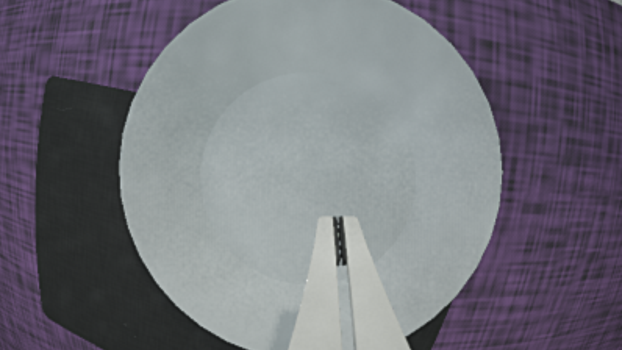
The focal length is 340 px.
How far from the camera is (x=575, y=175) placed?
19.1 centimetres

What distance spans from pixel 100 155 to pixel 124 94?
0.155ft

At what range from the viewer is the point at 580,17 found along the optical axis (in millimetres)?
173

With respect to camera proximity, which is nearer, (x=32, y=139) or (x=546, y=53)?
(x=546, y=53)

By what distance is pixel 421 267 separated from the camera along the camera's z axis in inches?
7.56

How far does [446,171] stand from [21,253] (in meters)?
0.359

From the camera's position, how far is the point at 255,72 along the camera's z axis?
18.5cm

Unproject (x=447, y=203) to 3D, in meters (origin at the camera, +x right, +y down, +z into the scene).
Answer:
(0.080, 0.018, 0.186)

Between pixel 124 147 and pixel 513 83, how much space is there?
247mm

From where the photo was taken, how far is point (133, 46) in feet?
0.635

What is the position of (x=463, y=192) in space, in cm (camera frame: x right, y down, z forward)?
(8.8, 1.2, 18.2)

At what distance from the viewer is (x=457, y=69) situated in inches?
6.50

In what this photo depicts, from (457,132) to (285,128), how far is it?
0.323 ft

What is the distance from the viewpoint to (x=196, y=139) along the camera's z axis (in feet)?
0.633

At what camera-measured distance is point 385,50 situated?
0.173 metres
